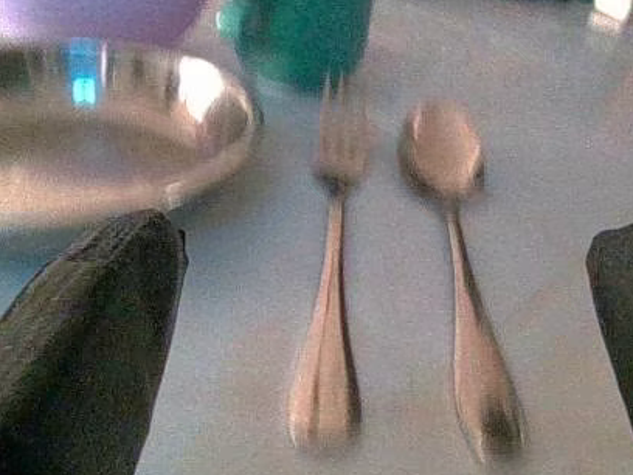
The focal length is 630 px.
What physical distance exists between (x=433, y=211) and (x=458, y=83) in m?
0.180

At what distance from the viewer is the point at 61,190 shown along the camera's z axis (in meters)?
0.236

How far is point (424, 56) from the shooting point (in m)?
0.438

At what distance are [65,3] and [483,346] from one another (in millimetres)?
258

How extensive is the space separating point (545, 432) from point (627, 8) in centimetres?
61.7

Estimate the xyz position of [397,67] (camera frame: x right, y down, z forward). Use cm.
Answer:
(5.3, -11.0, 40.4)

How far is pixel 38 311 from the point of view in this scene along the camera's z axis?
70 mm

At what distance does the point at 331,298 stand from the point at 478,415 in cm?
5.9

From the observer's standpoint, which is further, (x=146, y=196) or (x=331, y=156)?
(x=331, y=156)

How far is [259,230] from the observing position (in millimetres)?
225

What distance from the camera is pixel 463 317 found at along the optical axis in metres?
0.192

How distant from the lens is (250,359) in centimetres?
17.0

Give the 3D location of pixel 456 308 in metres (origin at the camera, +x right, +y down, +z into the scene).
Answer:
(0.044, 0.022, 0.196)

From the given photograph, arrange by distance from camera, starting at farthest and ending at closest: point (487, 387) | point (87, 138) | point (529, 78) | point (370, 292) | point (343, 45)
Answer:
point (529, 78)
point (343, 45)
point (87, 138)
point (370, 292)
point (487, 387)

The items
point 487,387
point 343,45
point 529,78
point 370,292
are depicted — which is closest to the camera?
point 487,387

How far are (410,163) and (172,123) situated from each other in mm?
106

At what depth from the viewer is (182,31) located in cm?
34.9

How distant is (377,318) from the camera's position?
0.619 feet

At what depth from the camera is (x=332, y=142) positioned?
0.290 m

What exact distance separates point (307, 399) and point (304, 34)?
217mm

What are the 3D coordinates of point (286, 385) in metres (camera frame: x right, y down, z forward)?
(-0.008, 0.038, 0.163)

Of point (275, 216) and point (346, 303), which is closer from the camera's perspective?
point (346, 303)

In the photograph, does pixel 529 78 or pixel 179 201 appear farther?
pixel 529 78
